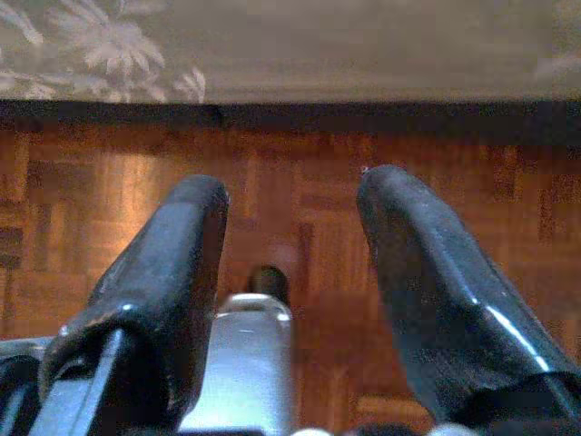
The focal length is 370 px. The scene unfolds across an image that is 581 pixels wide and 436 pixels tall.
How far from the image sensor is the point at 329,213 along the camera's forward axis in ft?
2.15

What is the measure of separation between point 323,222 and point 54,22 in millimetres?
468

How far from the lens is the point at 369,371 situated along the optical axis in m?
0.66

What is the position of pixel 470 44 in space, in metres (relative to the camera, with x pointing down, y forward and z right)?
(-0.161, 0.339, 0.167)

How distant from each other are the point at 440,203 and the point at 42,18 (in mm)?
398

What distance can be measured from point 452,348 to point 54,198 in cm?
75.5

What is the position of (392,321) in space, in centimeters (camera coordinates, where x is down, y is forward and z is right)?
(2.3, 8.1, 2.2)

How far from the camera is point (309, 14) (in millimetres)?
310

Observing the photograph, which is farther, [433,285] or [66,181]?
[66,181]

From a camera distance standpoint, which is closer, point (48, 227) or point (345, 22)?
point (345, 22)

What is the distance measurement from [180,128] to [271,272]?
30.4 cm

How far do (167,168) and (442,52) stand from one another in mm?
484

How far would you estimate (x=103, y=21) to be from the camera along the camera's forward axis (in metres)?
0.33

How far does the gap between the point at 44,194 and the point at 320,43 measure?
1.917 feet

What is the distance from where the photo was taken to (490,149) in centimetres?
64.8

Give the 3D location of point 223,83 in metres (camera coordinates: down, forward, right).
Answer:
(-0.153, 0.418, -0.079)

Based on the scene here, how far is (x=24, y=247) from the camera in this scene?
0.66 m

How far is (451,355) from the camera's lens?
0.198 ft

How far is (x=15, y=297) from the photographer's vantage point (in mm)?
664

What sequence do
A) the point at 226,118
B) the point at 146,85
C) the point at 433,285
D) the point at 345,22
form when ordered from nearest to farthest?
1. the point at 433,285
2. the point at 345,22
3. the point at 146,85
4. the point at 226,118

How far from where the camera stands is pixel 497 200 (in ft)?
2.16

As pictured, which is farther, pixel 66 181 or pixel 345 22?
pixel 66 181

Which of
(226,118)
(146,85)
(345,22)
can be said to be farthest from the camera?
(226,118)
